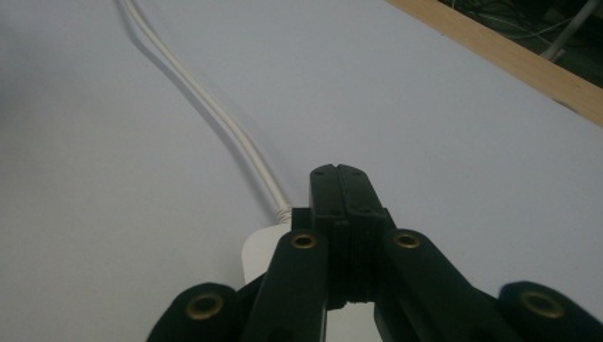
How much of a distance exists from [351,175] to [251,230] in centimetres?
14.2

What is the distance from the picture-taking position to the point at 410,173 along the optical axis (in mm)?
256

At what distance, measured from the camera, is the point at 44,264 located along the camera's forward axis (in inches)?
7.85

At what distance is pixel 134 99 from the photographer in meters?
0.281

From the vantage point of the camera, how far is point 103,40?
0.323 meters

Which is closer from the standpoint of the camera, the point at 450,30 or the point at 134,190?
the point at 134,190

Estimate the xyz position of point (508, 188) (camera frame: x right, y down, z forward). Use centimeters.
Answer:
(17.2, 1.5, 25.5)

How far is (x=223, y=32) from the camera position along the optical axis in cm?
34.4

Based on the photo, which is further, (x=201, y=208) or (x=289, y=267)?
(x=201, y=208)

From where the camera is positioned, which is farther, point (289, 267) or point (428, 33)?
point (428, 33)

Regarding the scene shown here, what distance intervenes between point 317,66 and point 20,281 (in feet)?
0.962

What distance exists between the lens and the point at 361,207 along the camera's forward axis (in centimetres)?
7.7

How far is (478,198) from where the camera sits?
0.811 feet

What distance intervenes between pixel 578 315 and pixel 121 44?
38.8 centimetres

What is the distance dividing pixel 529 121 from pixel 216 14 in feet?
1.161

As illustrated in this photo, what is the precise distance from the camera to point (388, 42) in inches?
13.88

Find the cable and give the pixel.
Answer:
(206, 99)

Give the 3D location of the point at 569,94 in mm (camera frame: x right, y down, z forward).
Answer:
(286, -81, 327)
